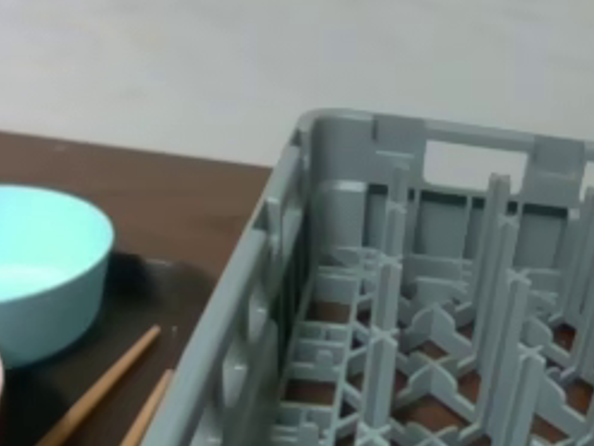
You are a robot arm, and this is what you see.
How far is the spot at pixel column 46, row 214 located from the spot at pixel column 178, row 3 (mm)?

about 208 mm

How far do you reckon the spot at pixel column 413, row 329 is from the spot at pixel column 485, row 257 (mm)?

about 57 mm

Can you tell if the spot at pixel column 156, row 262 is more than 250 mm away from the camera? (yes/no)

yes

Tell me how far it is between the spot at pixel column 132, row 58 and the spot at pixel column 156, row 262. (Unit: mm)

about 195 mm

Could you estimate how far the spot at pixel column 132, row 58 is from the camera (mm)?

about 607 mm

